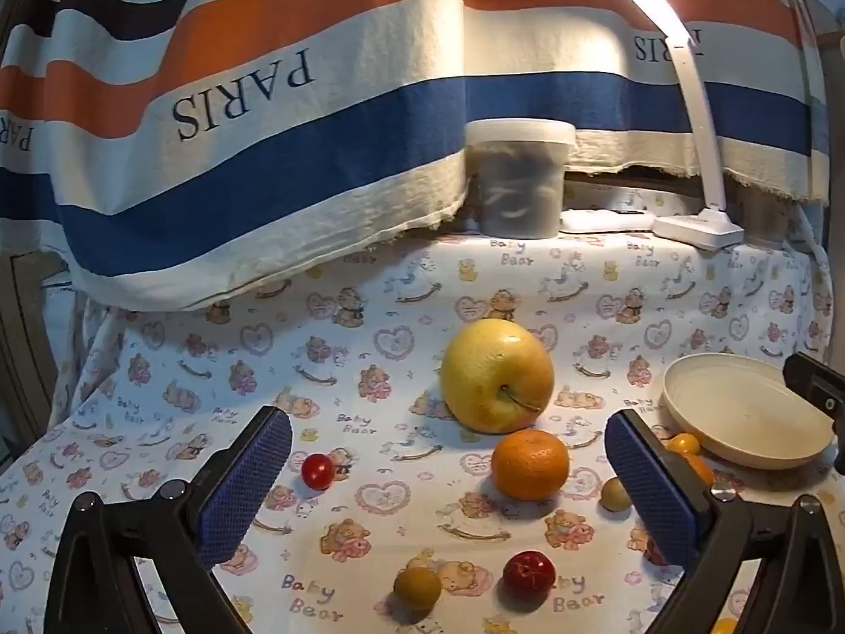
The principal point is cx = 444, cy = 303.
What translation vector, in inches, points from the camera to the big yellow apple? Axes: x right, y down, z forward.
Answer: (1.4, 1.9, 10.2)
